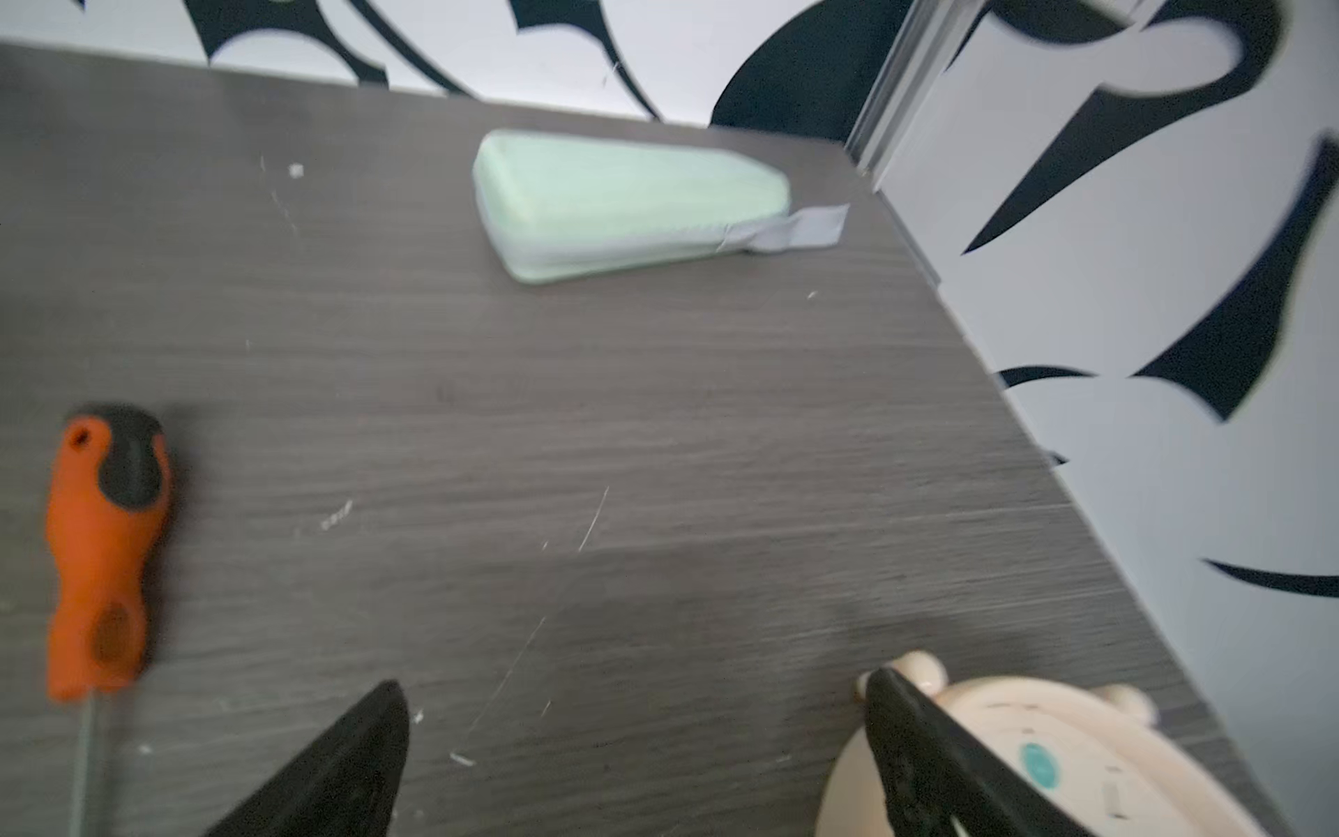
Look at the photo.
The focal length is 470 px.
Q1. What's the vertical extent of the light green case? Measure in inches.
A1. approximately 1.8 inches

